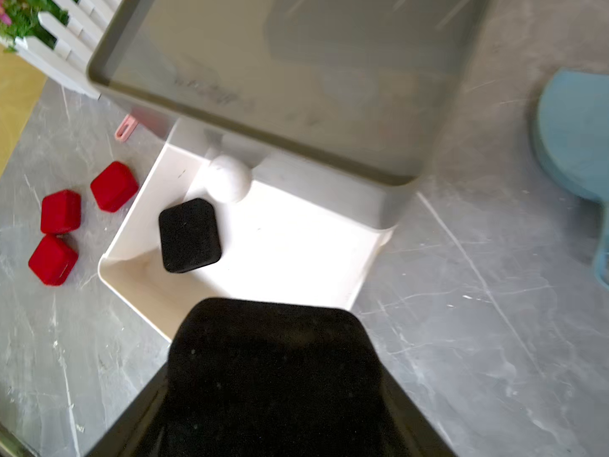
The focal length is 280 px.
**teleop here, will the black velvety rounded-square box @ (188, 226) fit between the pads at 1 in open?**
No.

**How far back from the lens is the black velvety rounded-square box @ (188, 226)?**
It's roughly 27 cm from the lens.

